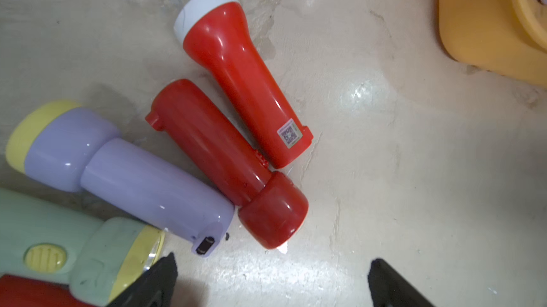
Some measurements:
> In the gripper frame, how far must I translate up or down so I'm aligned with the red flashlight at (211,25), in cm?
The TCP, moving up or down in the end effector's frame to center on the red flashlight at (211,25), needs to go 9.4cm up.
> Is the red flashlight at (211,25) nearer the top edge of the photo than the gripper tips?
Yes.
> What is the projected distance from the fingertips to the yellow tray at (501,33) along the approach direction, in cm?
In the pointing direction, the distance still to close between the jaws and the yellow tray at (501,33) is 13.4cm.
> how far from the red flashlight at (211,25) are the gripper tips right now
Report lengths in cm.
The distance separating the red flashlight at (211,25) from the fingertips is 13.3cm.
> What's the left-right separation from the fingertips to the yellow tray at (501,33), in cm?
To line the gripper up with the yellow tray at (501,33), it needs to move 18.7cm to the right.
